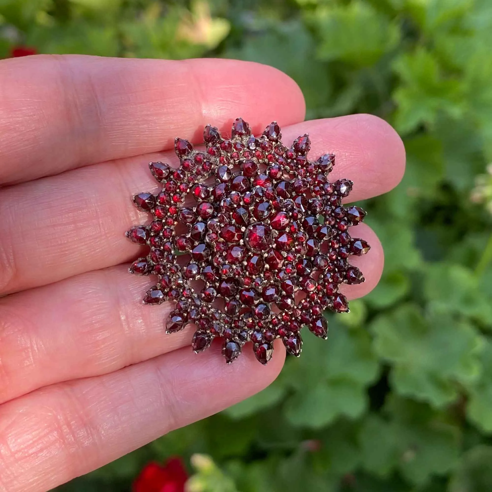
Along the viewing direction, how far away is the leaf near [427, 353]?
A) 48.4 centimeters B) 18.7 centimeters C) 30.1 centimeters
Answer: C
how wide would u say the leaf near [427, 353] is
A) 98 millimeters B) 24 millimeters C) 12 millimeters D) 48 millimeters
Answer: D
